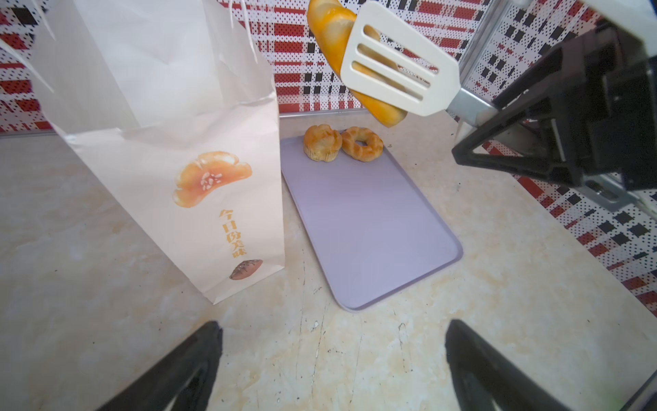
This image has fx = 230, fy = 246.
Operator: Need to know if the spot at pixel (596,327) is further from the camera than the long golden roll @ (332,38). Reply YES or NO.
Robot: YES
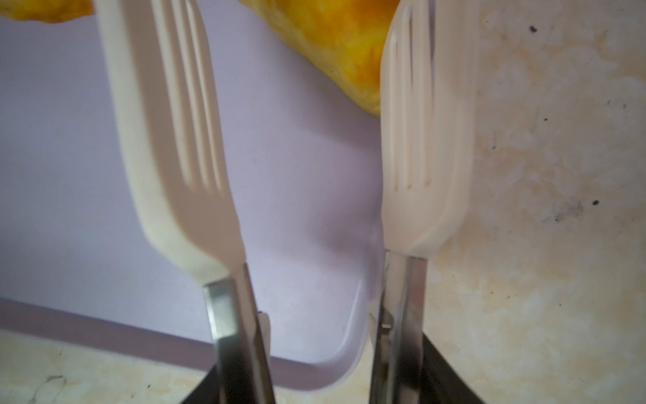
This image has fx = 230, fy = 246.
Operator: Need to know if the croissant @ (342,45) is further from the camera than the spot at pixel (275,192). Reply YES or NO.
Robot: NO
